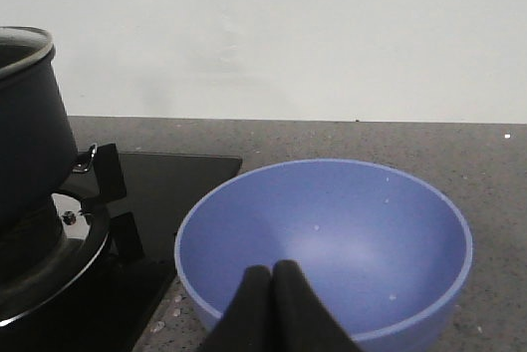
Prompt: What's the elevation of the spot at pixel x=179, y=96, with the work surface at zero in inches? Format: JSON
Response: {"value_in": 0.9}

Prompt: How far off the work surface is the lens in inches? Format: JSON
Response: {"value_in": 8.7}

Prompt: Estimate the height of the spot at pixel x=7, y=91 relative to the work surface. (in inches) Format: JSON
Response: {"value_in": 5.4}

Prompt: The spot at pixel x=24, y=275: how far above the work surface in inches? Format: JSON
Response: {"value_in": 0.6}

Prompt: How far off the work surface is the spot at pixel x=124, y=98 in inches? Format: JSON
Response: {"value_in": 0.8}

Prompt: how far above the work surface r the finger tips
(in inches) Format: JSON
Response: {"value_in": 5.4}

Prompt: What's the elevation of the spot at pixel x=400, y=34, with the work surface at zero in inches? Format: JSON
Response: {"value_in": 3.5}

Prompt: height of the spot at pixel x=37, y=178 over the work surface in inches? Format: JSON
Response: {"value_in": 3.2}

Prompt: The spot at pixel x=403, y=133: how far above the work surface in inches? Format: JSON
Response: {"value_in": 0.0}

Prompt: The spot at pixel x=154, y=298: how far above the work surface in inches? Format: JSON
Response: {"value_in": 0.0}

